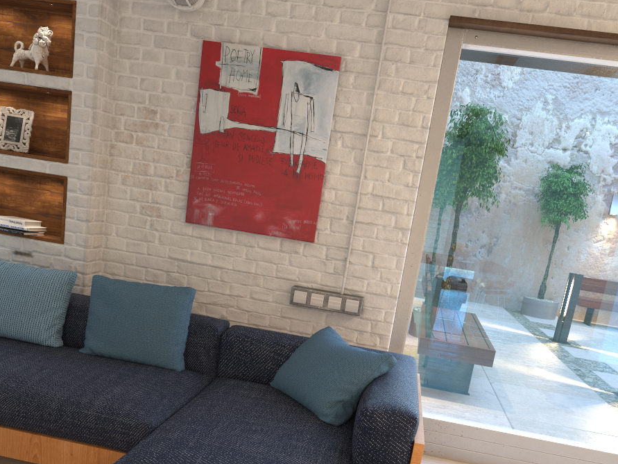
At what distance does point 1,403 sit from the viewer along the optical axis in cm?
237

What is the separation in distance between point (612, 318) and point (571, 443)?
0.73 metres

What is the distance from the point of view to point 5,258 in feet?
11.6

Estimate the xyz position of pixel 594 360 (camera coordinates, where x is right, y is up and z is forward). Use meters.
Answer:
(1.58, -0.70, 3.28)

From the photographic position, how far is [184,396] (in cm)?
268

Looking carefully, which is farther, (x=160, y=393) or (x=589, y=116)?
(x=589, y=116)

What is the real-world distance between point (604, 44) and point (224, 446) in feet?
8.76

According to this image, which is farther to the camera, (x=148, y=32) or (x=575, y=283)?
(x=148, y=32)

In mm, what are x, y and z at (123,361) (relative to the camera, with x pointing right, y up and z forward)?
(-918, -632, 2928)

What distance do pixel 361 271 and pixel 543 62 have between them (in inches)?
54.9

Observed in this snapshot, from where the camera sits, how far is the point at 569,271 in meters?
3.30

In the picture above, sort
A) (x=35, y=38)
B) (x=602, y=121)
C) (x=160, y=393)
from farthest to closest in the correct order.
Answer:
(x=35, y=38)
(x=602, y=121)
(x=160, y=393)

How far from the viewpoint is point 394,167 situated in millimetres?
3344

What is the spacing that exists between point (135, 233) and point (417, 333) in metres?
1.74

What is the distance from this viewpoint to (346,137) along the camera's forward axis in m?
3.38

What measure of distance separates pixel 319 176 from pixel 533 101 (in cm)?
116

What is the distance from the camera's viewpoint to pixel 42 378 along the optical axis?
2511 mm

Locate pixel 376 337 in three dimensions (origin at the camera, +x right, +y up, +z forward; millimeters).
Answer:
(384, -586, 3369)

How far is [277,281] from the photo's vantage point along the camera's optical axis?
3.45 meters

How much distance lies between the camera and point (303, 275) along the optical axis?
3430mm

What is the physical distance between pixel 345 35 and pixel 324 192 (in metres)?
0.78

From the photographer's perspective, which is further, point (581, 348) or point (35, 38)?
point (35, 38)

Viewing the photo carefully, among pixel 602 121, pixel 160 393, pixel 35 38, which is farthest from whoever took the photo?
pixel 35 38
